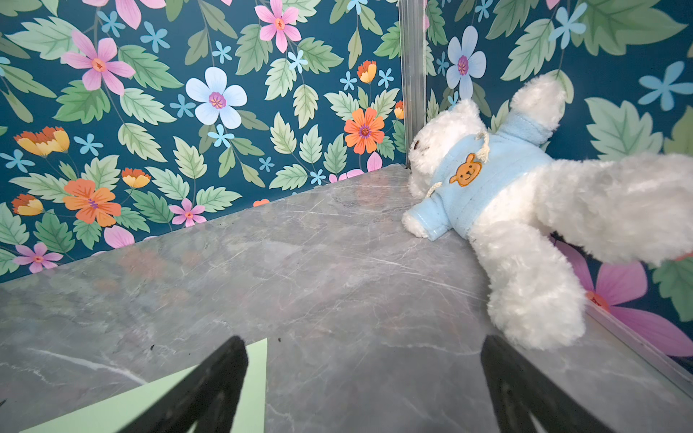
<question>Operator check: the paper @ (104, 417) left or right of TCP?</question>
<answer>left</answer>
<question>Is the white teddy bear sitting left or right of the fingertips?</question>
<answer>right</answer>
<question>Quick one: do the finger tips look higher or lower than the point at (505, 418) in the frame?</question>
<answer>higher</answer>
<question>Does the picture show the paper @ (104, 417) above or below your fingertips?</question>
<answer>below</answer>
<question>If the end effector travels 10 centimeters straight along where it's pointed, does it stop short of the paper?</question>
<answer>no</answer>
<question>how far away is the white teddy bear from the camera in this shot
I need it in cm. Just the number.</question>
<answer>25.7</answer>
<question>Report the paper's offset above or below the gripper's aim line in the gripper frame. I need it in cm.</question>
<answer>15.2 down</answer>
